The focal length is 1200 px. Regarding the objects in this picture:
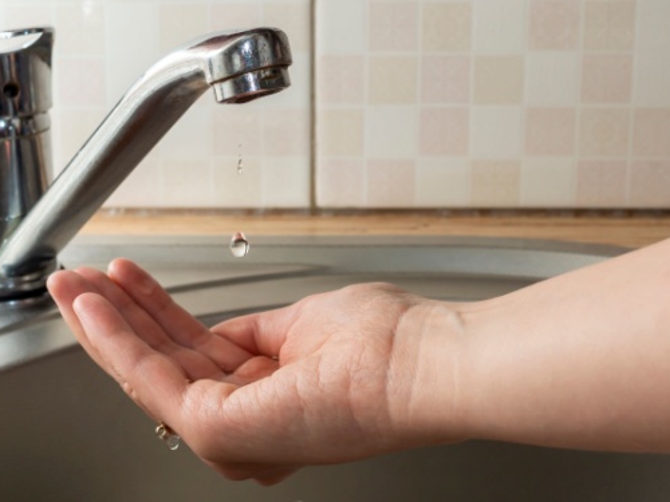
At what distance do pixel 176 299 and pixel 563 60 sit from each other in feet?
1.37

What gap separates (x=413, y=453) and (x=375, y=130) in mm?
354

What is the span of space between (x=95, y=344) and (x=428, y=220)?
1.65 feet

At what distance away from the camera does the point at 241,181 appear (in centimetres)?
110

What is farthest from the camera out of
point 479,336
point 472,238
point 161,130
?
point 472,238

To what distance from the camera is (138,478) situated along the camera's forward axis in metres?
0.84

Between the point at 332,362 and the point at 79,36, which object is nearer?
the point at 332,362

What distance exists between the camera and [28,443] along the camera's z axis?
800 mm

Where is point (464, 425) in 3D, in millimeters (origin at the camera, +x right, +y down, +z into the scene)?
(63, 84, 583)

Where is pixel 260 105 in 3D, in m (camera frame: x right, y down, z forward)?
(-0.07, -0.13, 1.09)

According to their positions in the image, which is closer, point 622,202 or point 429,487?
point 429,487

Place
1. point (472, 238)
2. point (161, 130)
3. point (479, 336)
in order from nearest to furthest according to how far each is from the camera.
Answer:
point (479, 336) < point (161, 130) < point (472, 238)

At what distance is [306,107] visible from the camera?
3.57 feet

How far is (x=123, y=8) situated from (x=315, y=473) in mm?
472

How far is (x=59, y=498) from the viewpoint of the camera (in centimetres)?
80

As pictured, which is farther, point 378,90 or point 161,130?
point 378,90

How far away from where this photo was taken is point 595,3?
1070mm

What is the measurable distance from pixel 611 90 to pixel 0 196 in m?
0.56

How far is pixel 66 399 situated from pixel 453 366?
13.3 inches

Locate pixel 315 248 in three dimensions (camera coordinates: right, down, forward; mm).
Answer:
(-17, -2, 1019)

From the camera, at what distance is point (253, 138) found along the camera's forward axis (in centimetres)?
110

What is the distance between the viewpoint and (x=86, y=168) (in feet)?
2.47

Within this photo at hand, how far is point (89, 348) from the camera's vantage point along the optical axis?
0.68m
